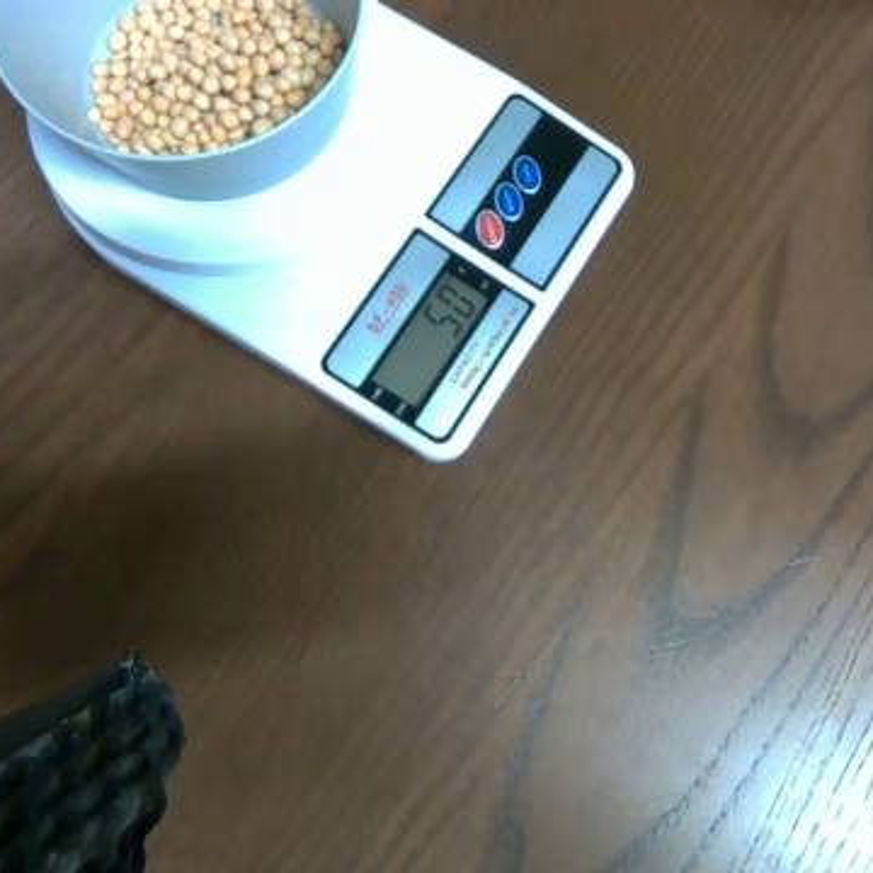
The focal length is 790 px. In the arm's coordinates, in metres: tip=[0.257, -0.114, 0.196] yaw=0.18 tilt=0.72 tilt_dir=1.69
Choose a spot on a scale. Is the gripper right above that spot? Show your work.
Scale: at (384, 275)
Spot straight below the gripper: (505, 671)
Error right in the picture ~ -0.050 m
Error up in the picture ~ 0.146 m
Picture right, in the arm's axes = (cos(yaw), sin(yaw)) = (cos(0.18), sin(0.18)) = (0.984, 0.179)
Picture up, in the arm's axes = (-sin(yaw), cos(yaw)) = (-0.179, 0.984)
Move = error right * picture right + error up * picture up = -0.050 * (0.984, 0.179) + 0.146 * (-0.179, 0.984) = (-0.075, 0.135) m
Target = tip + move = (0.257, -0.114) + (-0.075, 0.135) = (0.182, 0.021) m
Distance to move = sqrt((-0.075)**2 + 0.135**2) = 0.154 m
Lined up (within 0.02 m)? 0.154 >= 0.02, so no
